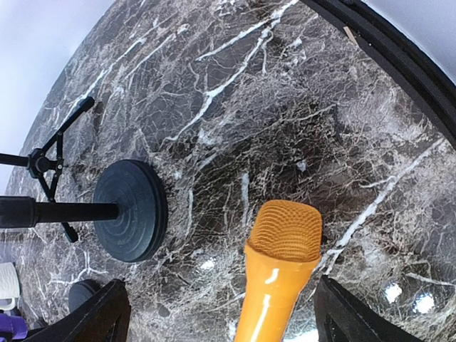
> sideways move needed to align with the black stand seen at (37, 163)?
left: 24.8 centimeters
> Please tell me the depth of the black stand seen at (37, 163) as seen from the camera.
about 26.3 centimeters
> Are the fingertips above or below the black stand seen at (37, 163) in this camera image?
below
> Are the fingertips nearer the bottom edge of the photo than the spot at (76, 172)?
yes
